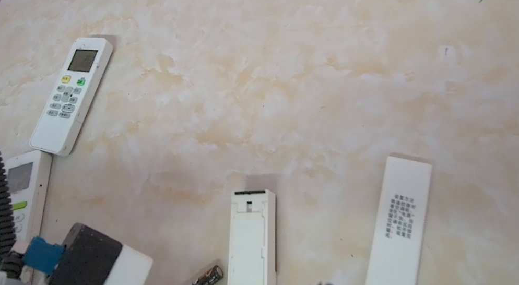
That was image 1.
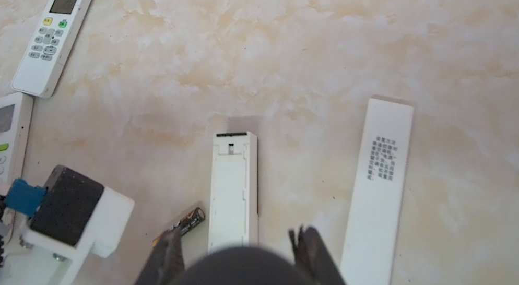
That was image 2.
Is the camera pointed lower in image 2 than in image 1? Yes.
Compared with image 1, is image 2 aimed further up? No.
